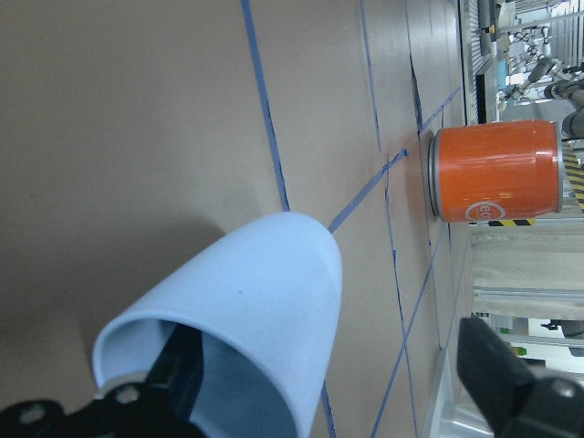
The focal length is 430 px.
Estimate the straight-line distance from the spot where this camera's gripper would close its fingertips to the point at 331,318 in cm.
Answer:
1.6

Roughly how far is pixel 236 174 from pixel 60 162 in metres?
0.103

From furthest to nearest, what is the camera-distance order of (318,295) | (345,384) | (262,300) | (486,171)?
(486,171), (345,384), (318,295), (262,300)

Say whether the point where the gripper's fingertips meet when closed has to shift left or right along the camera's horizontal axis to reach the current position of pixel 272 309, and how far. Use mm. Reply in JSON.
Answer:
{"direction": "left", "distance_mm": 21}

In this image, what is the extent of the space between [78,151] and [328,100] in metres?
0.241

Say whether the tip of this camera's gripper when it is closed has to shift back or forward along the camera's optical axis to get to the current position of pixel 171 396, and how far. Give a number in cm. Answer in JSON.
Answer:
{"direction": "back", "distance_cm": 5.0}

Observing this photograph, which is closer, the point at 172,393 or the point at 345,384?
the point at 172,393

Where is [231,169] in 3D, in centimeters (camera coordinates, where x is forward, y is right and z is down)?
(23.4, -3.7, -2.7)

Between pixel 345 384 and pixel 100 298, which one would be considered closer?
pixel 100 298

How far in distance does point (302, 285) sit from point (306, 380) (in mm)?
35

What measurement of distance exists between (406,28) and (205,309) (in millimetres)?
614

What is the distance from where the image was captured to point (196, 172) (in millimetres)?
209

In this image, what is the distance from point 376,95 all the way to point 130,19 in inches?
13.83

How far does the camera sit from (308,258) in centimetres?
17.9

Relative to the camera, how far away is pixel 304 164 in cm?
31.4

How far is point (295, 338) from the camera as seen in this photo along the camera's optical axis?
145mm

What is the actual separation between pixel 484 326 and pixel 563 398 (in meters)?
0.038

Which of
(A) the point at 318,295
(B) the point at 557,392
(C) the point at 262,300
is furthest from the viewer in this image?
(A) the point at 318,295

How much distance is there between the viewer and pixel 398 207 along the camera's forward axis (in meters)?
0.559

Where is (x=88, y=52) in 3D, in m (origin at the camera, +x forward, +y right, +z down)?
(0.157, -0.078, -0.061)

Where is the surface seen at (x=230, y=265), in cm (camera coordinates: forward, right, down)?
(15.4, -2.5, 1.7)

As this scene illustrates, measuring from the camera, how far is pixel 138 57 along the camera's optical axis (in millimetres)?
177

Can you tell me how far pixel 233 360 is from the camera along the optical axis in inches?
7.14

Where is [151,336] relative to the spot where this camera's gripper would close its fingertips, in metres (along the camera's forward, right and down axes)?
(0.002, -0.067, 0.006)

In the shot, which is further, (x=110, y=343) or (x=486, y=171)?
(x=486, y=171)

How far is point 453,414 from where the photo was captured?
0.761m

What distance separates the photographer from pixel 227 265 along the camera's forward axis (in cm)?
15.5
